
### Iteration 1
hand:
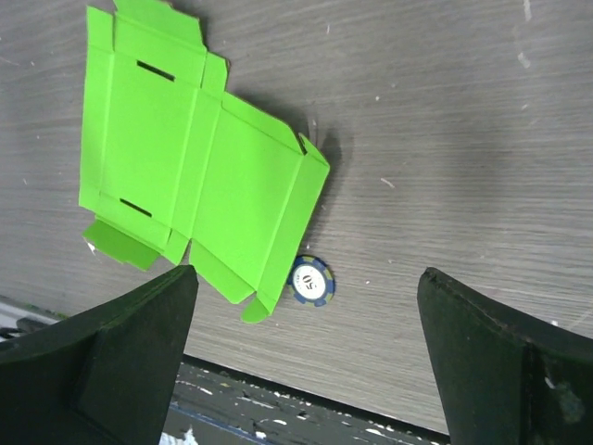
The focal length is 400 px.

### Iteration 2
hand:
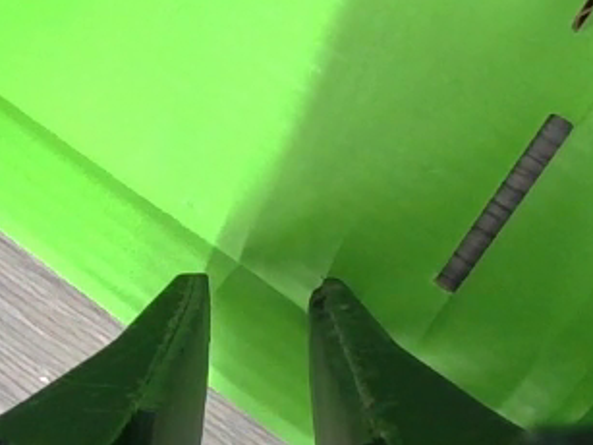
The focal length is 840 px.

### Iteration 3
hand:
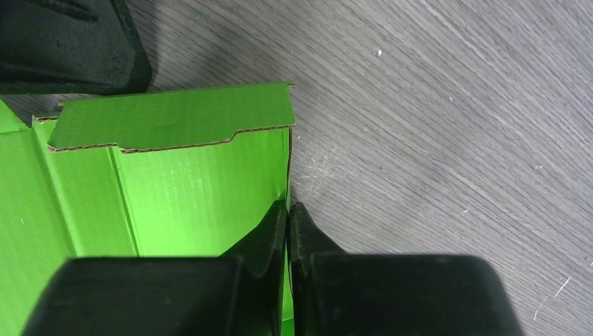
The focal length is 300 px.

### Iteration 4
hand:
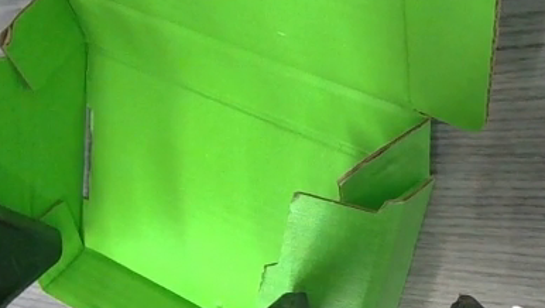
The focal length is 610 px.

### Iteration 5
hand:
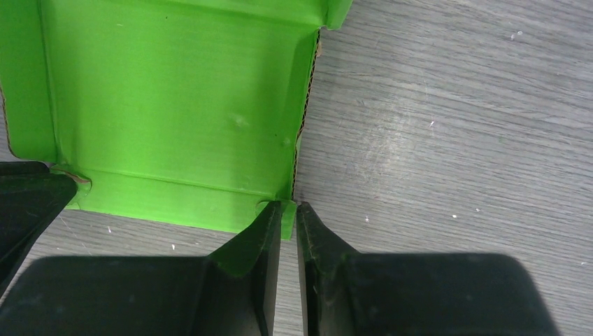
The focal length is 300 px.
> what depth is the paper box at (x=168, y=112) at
About 13.6 cm.
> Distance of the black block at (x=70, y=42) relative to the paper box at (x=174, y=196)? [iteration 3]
About 7.3 cm.
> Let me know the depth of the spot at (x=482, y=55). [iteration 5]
About 12.9 cm.
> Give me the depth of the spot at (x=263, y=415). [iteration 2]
About 16.4 cm.
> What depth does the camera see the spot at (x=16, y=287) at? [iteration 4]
About 20.3 cm.
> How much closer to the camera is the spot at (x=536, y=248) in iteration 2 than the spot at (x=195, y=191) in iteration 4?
7.0 cm.
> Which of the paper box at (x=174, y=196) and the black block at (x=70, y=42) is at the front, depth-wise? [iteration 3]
The black block.
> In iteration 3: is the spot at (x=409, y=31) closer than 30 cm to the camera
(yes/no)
Yes.
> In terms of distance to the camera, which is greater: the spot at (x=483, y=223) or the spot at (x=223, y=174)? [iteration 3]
The spot at (x=483, y=223).
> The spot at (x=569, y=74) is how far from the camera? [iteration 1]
About 18.5 cm.
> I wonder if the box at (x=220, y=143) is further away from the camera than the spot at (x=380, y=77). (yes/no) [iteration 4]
Yes.
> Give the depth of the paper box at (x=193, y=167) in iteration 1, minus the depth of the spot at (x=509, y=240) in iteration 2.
19.1 cm.
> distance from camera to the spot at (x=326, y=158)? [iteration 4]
About 17.0 cm.
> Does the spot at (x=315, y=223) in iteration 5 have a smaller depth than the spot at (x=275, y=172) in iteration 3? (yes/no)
Yes.
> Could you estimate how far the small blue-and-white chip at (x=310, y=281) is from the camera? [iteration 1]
About 29.2 cm.
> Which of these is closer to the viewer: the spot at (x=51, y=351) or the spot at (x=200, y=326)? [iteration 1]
The spot at (x=51, y=351).
